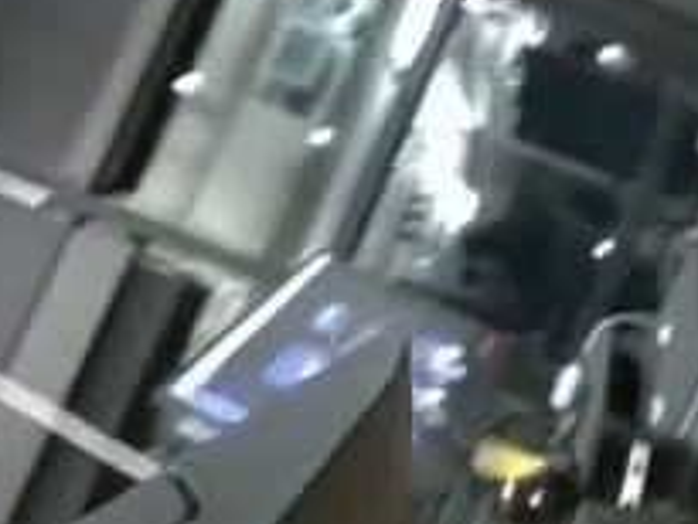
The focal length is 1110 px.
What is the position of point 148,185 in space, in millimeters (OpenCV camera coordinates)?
(-704, -283, 4138)

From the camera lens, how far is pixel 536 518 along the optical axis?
68.4cm

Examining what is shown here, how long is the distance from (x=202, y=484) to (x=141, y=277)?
4017 mm

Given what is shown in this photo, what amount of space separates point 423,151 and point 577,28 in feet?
10.46

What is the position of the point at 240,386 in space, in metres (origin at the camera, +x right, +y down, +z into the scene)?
(-0.133, 0.158, 1.476)

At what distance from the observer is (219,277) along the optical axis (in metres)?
4.07

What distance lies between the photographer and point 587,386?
176.1cm

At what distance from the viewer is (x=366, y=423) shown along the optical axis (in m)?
0.09

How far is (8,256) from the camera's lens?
13.326ft

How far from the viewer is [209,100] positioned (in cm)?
411.3

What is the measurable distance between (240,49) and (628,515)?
3.62m

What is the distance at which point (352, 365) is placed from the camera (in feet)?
0.31

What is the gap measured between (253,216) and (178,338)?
1.644 feet

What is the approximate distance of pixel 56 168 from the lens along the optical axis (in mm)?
4021

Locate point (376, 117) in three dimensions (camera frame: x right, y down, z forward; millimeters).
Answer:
(110, -529, 4032)

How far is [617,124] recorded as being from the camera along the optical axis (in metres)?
3.91

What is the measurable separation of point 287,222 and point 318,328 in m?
2.38
